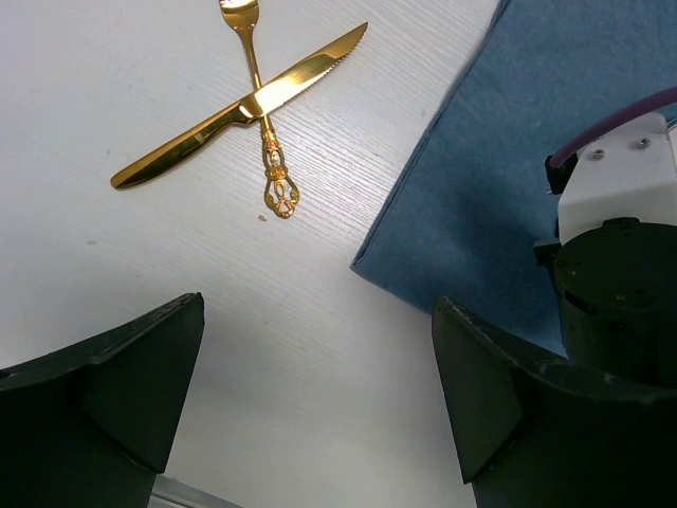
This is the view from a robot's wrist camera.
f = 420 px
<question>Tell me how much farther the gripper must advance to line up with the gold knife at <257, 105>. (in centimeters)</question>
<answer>Close to 19.5 centimeters.</answer>
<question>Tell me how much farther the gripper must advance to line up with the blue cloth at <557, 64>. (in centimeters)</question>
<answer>Close to 26.6 centimeters.</answer>
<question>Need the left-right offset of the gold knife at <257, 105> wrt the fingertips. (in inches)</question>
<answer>Around 1.9 inches to the left.</answer>
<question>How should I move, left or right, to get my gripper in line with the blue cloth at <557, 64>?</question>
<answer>Right, I think.</answer>
